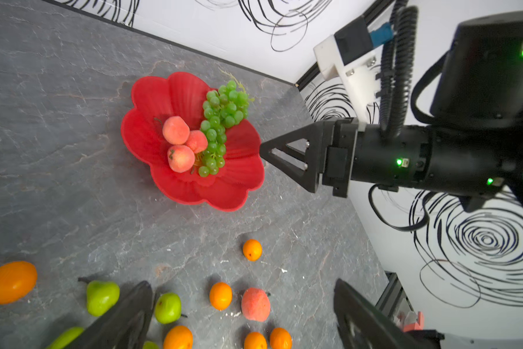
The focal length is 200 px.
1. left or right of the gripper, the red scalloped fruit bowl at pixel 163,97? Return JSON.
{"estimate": "left"}
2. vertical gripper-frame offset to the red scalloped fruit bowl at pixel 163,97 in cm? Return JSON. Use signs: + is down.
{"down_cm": -5}
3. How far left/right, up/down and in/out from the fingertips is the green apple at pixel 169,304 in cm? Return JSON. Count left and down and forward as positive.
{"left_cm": 9, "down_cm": 14, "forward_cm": 8}
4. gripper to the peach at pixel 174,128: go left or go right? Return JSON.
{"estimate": "left"}
